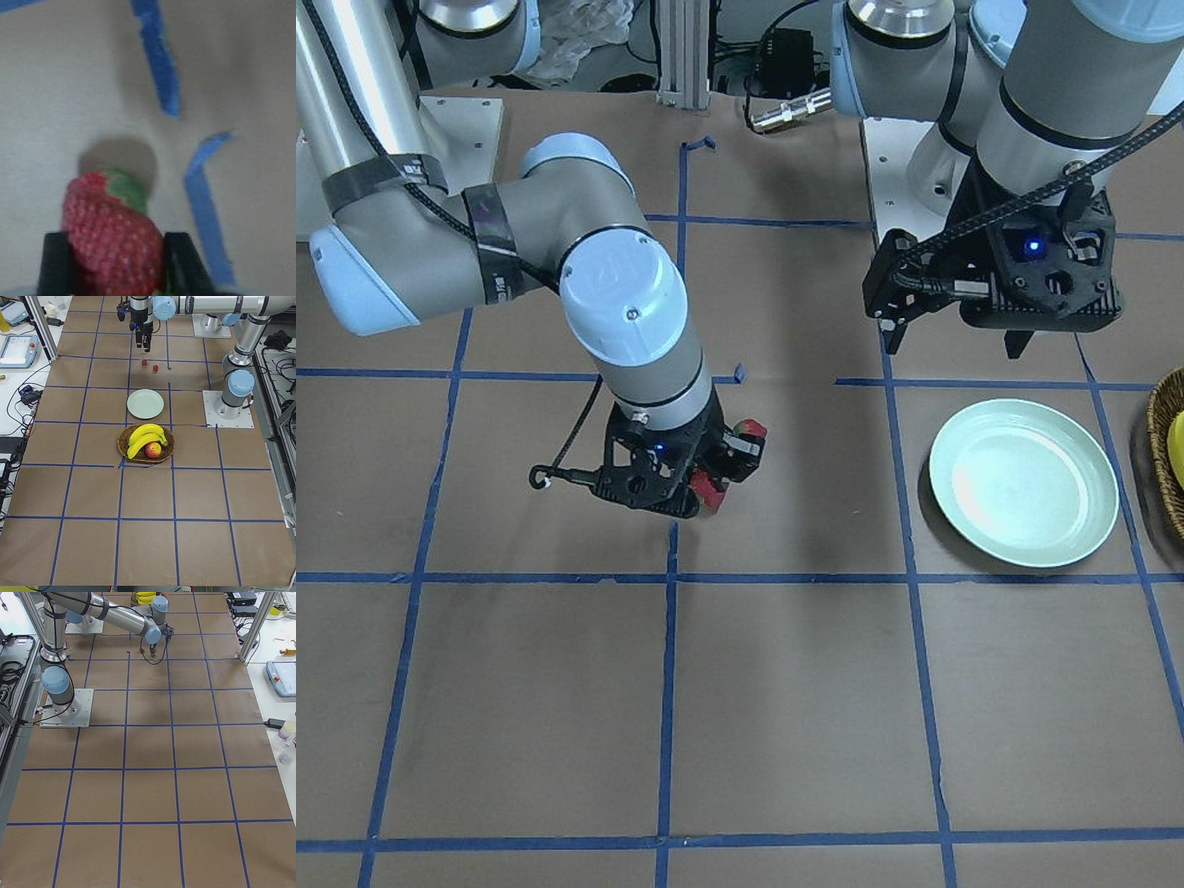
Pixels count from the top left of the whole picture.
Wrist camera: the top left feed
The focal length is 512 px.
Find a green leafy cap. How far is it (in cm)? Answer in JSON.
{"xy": [127, 190], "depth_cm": 19.6}
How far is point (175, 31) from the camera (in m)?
0.19
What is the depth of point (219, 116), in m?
0.20
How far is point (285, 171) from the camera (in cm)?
20.3
